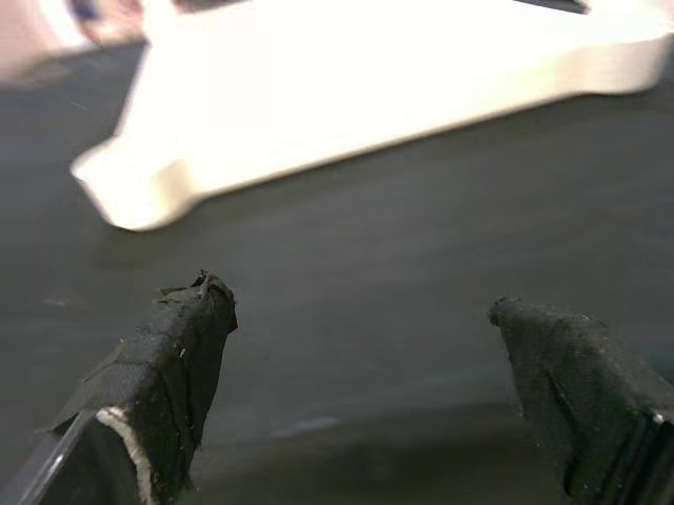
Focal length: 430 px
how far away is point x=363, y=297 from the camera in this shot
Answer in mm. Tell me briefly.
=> The depth of point x=363, y=297 is 185 mm.
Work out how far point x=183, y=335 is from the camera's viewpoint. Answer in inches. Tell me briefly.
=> Point x=183, y=335 is at a depth of 2.9 in.
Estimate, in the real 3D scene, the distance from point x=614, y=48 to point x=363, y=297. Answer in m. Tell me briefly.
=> From point x=614, y=48 to point x=363, y=297 it is 0.239 m.
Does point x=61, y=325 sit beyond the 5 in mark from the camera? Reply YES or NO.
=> YES
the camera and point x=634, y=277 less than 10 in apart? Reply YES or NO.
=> YES
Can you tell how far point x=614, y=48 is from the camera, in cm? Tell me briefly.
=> Point x=614, y=48 lies at roughly 27.1 cm from the camera.
